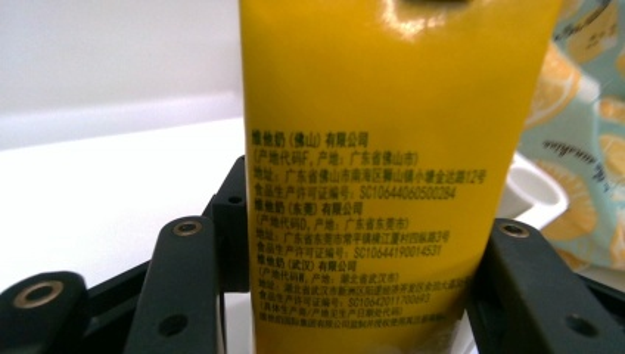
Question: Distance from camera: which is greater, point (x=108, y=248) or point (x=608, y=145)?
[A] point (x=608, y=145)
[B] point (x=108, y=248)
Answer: [A] point (x=608, y=145)

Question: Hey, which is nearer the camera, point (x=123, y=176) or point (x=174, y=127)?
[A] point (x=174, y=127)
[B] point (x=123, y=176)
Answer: [B] point (x=123, y=176)

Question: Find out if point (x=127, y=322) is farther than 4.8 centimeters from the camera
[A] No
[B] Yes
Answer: [B] Yes

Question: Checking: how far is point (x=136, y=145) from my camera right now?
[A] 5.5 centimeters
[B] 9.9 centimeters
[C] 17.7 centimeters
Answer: [C] 17.7 centimeters

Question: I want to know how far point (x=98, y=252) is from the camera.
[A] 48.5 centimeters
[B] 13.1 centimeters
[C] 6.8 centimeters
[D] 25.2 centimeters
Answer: [B] 13.1 centimeters

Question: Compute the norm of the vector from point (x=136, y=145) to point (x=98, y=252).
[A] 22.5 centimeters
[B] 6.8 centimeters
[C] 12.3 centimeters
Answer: [B] 6.8 centimeters

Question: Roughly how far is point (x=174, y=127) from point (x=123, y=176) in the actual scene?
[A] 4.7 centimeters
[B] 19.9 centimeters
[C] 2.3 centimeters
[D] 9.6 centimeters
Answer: [A] 4.7 centimeters

